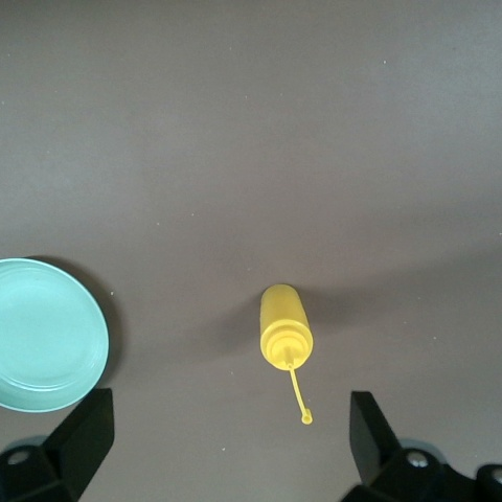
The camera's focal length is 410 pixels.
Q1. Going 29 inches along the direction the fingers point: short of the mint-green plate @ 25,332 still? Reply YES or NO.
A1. NO

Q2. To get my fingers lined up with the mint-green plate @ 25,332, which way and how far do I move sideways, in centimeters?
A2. 28.4 centimeters left

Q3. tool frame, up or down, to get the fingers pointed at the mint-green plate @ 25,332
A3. down

